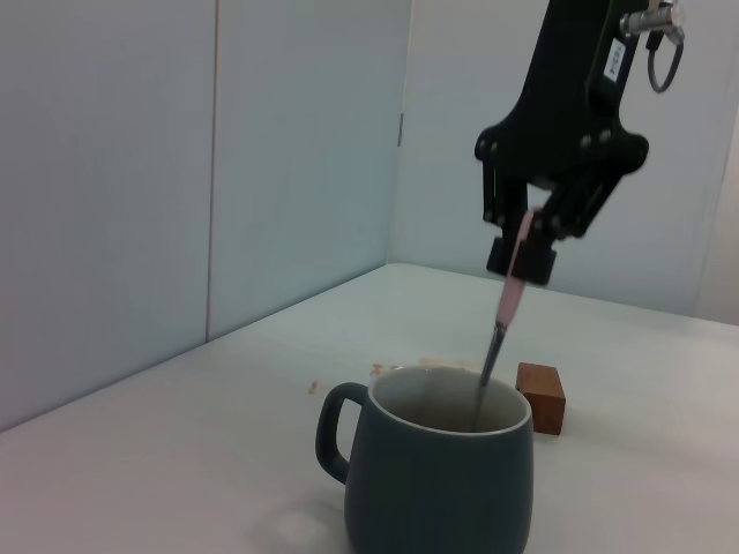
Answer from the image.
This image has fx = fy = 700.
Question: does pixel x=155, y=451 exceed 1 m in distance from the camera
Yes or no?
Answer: no

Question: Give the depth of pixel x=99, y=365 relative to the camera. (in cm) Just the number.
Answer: 53.5

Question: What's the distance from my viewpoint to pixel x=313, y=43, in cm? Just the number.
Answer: 72.4

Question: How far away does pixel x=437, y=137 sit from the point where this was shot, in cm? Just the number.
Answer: 95.0

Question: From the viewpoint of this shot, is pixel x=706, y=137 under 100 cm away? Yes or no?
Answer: yes

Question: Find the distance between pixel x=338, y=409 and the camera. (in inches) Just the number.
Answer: 15.5

